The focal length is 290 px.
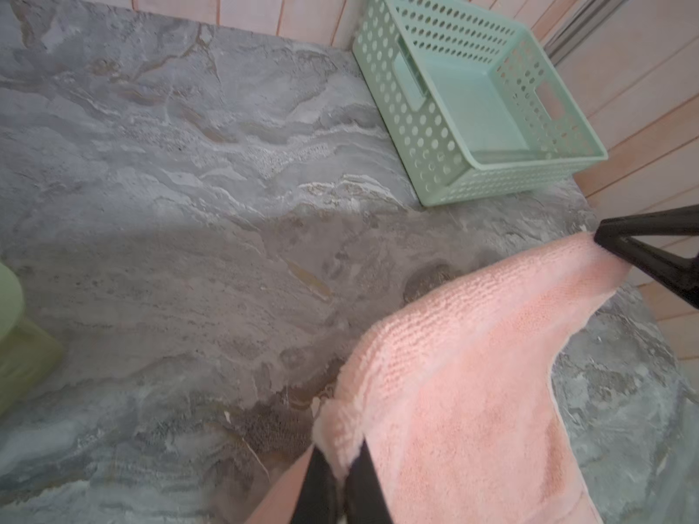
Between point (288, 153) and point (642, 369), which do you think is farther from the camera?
point (642, 369)

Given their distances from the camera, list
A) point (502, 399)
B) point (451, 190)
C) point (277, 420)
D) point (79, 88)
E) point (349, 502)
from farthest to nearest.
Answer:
point (451, 190) → point (502, 399) → point (79, 88) → point (277, 420) → point (349, 502)

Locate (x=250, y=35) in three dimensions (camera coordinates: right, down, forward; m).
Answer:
(-0.112, -0.238, 0.333)

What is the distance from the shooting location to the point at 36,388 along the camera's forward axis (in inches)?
6.15

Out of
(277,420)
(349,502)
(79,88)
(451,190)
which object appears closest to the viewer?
(349,502)

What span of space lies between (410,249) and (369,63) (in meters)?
0.233

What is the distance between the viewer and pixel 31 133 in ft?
0.658

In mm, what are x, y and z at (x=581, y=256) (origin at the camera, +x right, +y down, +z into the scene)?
(189, -4, 246)

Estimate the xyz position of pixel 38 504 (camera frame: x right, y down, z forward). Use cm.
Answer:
(-16.0, 11.6, 14.1)

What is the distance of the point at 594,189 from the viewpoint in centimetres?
61.2

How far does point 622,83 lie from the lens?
55.4cm

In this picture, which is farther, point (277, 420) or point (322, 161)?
point (322, 161)

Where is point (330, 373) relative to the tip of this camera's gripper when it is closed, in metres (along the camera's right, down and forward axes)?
(-0.012, 0.030, 0.140)

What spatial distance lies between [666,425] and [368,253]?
1.619 feet

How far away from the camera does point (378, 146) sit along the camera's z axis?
1.180 ft

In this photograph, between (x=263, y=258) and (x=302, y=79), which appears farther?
(x=302, y=79)

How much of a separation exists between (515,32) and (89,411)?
0.709 metres

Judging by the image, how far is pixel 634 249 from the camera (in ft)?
0.788

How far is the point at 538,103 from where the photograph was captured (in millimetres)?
516

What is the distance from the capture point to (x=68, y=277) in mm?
181

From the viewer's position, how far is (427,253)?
33.1 cm

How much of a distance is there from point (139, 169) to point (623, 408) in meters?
0.599

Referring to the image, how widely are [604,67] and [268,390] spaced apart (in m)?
0.765

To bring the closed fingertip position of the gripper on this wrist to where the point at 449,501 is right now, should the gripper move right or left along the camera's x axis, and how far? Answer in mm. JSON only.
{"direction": "right", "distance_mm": 82}

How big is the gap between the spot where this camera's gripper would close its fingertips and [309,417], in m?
0.136

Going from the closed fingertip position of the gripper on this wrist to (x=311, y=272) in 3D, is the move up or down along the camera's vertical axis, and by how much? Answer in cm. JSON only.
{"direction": "up", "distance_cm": 4.4}

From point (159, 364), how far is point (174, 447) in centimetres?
4.8
